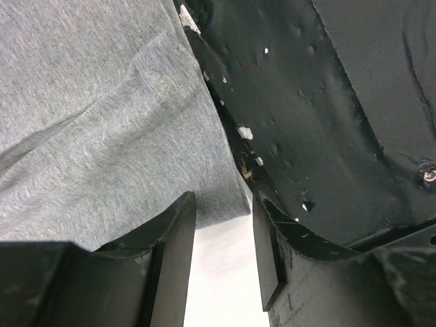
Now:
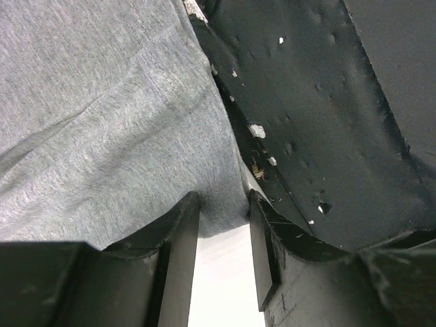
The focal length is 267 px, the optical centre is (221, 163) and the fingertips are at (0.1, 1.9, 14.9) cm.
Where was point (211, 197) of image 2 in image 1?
[205, 190]
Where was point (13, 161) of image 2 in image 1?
[15, 160]
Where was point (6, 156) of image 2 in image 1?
[8, 154]
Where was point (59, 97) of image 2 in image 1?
[62, 99]
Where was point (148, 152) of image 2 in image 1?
[144, 149]
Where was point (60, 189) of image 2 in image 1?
[60, 183]
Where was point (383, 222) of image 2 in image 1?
[363, 220]
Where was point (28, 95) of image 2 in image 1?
[33, 97]
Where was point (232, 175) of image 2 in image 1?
[226, 164]
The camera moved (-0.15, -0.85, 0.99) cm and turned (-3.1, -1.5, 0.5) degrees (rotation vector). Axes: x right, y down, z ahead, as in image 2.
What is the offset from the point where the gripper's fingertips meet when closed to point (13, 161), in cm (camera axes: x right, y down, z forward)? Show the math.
In image 1: (15, 160)
Lens distortion: small
With the camera's turn undone = (15, 160) rotated by (3.1, 1.5, -0.5) degrees = (25, 147)
Parallax in y = 147 - 161 = -14 px
Pixels from centre = 147 - 163 = -16 px
Depth = (focal length * move down - pixels from centre * move ahead) / parallax = (267 * (-0.85) - (-16) * 0.99) / (-14) = (-226.95 - (-15.84)) / (-14) = -211.11 / (-14) = 15.1 cm
Right of the camera = (x - centre x) * depth / focal length = (13 - 221) * 15.1 / 267 = -11.8 cm
Down from the camera = (y - centre y) * depth / focal length = (161 - 163) * 15.1 / 267 = -0.1 cm
From the fingertips = (right, down, depth) - fingertips = (-11.8, -0.1, 15.1) - (0.1, 1.9, 14.9) = (-11.9, -2.0, 0.2) cm
Between the fingers? no
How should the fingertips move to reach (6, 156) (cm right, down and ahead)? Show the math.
In image 1: (8, 154)
Lens distortion: small
With the camera's turn undone = (8, 154) rotated by (3.1, 1.5, -0.5) degrees = (18, 142)
Parallax in y = 142 - 156 = -14 px
Pixels from centre = 142 - 163 = -21 px
Depth = (focal length * move down - pixels from centre * move ahead) / parallax = (267 * (-0.85) - (-21) * 0.99) / (-14) = (-226.95 - (-20.79)) / (-14) = -206.16 / (-14) = 14.7 cm
Right of the camera: about -12.0 cm
Down from the camera: about -0.4 cm
From the fingertips = (right, down, depth) - fingertips = (-12.0, -0.4, 14.7) - (0.1, 1.9, 14.9) = (-12.1, -2.3, -0.2) cm
Between the fingers? no
